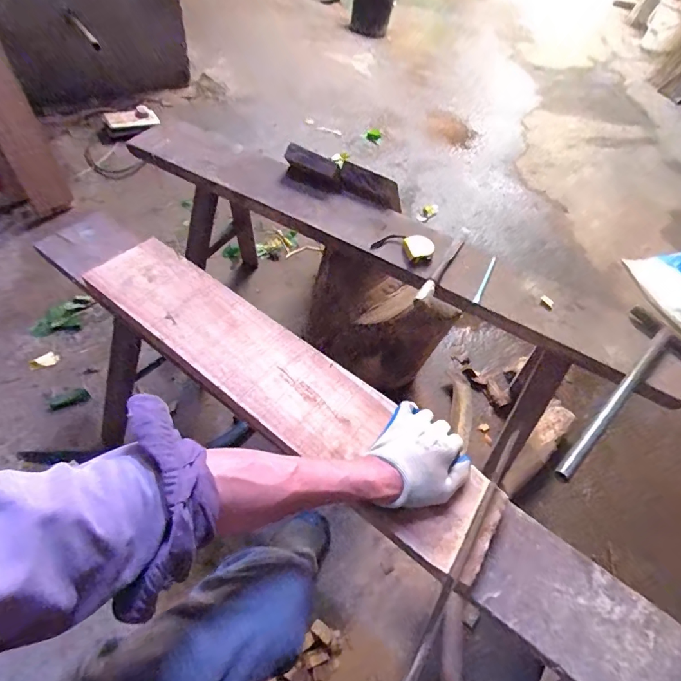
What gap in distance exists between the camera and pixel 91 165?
57.34 inches

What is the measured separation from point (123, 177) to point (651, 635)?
5.749 feet

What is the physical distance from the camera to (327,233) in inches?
33.27

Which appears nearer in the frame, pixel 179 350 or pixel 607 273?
pixel 179 350

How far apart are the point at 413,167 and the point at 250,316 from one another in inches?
62.41

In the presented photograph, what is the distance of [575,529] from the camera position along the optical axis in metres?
1.031

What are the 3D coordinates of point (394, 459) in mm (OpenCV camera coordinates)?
(64, 143, 501)

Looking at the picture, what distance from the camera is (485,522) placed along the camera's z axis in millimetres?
495

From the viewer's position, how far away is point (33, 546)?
24.1 cm

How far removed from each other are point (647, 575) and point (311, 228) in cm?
108.1

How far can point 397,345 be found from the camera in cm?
96.6

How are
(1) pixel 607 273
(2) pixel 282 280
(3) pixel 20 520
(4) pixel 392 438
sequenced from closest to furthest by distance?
1. (3) pixel 20 520
2. (4) pixel 392 438
3. (2) pixel 282 280
4. (1) pixel 607 273

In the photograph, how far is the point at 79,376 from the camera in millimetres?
1148

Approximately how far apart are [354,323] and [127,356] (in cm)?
49.1

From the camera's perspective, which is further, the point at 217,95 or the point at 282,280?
the point at 217,95

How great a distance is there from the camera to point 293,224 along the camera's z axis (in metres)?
0.890

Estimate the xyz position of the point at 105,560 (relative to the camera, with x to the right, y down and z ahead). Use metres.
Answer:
(-0.156, 0.146, 0.279)

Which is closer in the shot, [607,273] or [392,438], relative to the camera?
[392,438]

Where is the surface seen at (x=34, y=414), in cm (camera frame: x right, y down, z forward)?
(-77.5, 18.7, 106.3)

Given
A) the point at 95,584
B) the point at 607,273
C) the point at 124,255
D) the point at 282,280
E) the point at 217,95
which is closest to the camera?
the point at 95,584

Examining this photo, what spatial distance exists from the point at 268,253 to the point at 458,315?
77.9cm

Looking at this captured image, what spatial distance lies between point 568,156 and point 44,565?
2.581 m

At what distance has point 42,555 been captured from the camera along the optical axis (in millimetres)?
242
